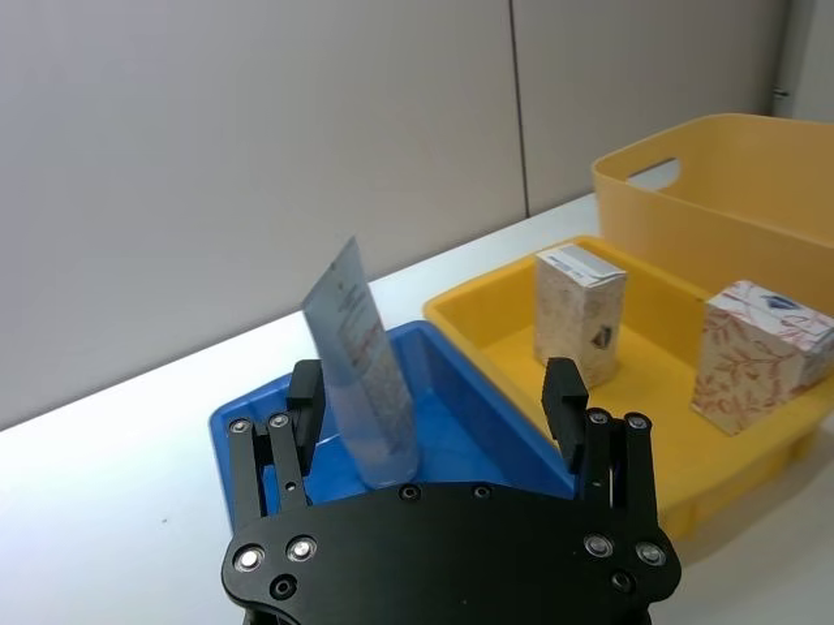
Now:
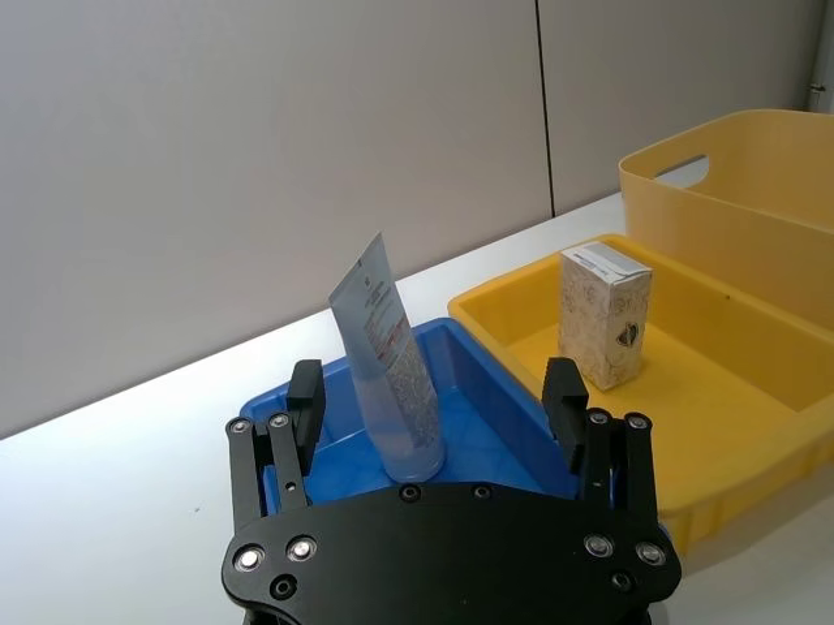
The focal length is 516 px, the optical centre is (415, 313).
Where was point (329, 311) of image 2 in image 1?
[300, 315]
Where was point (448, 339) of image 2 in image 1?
[424, 342]
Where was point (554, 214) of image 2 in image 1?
[528, 214]
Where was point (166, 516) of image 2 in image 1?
[131, 528]
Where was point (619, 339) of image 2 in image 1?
[594, 341]
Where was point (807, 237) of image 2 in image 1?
[775, 241]
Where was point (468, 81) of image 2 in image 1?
[442, 81]
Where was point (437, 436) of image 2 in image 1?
[412, 441]
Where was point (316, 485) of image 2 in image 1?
hidden
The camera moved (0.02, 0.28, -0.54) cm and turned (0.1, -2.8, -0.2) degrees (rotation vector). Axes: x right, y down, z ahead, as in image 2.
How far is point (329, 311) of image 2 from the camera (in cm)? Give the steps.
Same point in image 1: (300, 315)
Lens distortion: small
Corrected for the turn = (300, 315) rotated by (-0.1, 2.8, 0.2) degrees = (326, 316)
Shift in y = 316 - 311 = 5 px, too small to triangulate
Estimated depth ≈ 55.4 cm
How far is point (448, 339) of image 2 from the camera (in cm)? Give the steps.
Same point in image 1: (424, 342)
Lens distortion: small
Corrected for the turn = (424, 342) rotated by (-0.1, 2.8, 0.2) degrees = (449, 343)
Shift in y = 343 - 339 = 4 px, too small to triangulate
Estimated depth ≈ 39.7 cm
